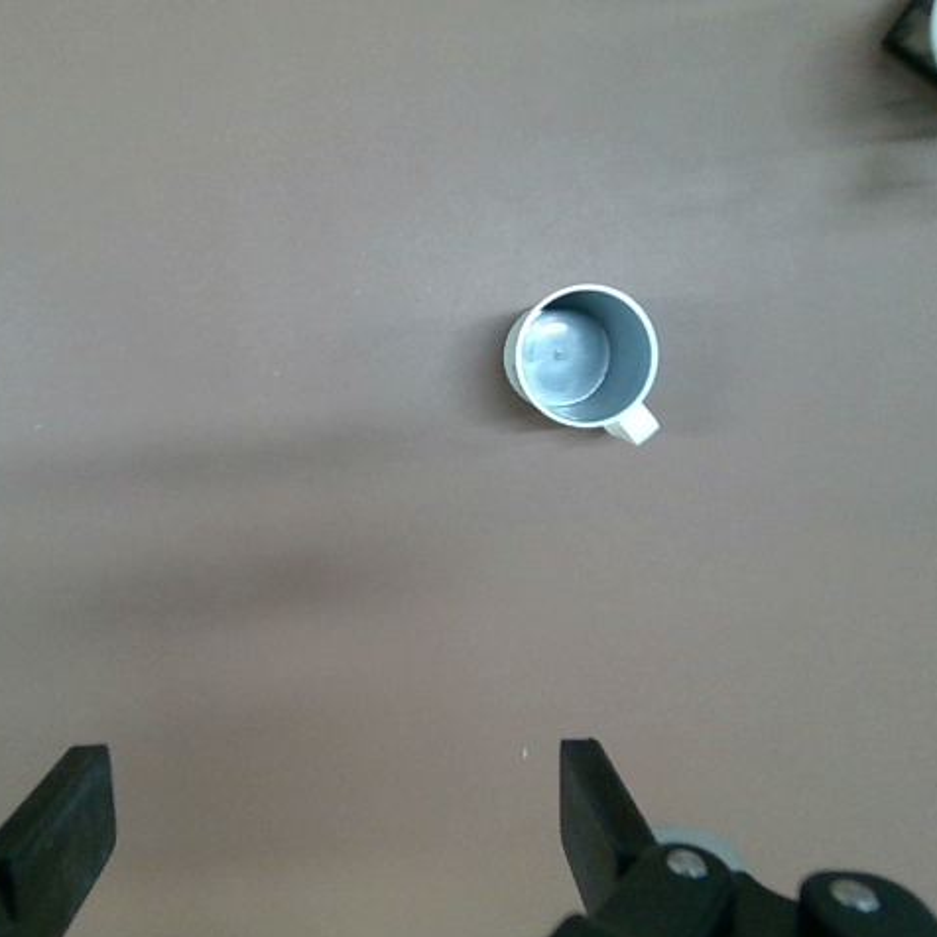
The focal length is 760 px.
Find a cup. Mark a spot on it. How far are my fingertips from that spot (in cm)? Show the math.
Where the fingertips would meet: at (338, 752), depth ≈ 16.4 cm
Cup: at (583, 349), depth ≈ 53.0 cm
Ahead = object depth - fingertip depth = 53.0 - 16.4 = 36.6 cm
Right of the fingertips ≈ 14.6 cm
Down from the fingertips ≈ -14.7 cm
Straight-line distance = sqrt(ahead^2 + right^2 + down^2) = sqrt(36.6^2 + 14.6^2 + (-14.7)^2) = 42.1 cm
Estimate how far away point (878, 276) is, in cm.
51.4
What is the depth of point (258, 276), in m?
0.532
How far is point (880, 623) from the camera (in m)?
0.555
